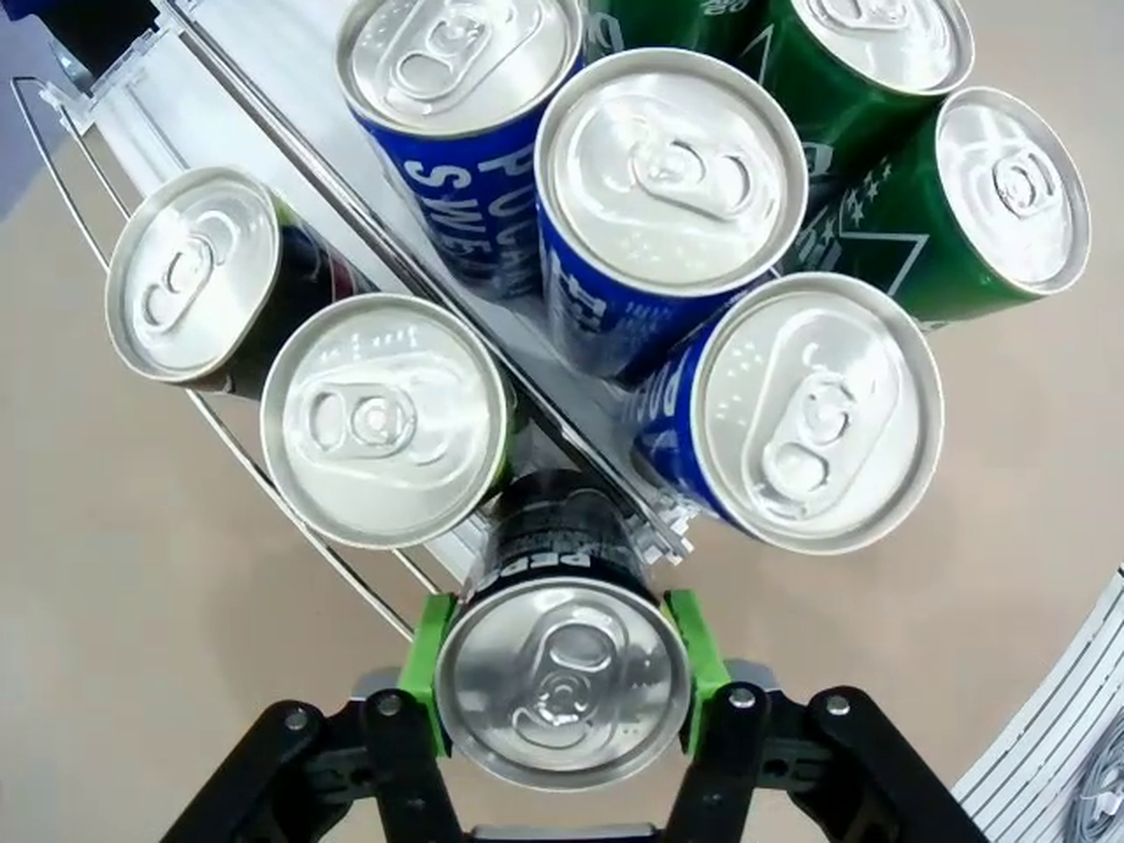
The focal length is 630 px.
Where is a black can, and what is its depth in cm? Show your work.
Pixel: (564, 675)
Opposite edges: (464, 597), (688, 680)
Size in pixels = √((688 − 464)² + (680 − 597)²) = 239 px
True size ≈ 4.4 cm
Depth = focal length × true size ÷ size in pixels = 630 × 4.4 ÷ 239 = 11.6 cm
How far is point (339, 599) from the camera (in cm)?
24.8
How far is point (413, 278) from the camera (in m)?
0.248
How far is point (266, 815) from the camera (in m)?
0.080
